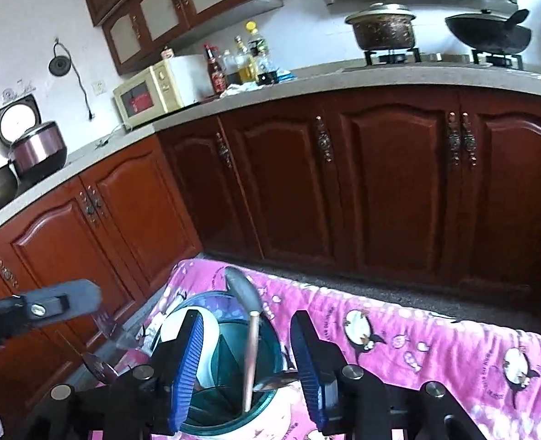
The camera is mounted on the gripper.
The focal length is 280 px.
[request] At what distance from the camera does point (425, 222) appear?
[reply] 80.5 cm.
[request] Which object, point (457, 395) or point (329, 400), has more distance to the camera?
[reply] Point (457, 395).
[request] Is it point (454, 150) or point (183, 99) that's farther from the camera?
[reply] Point (183, 99).
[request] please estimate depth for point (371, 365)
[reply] 25.9 cm.
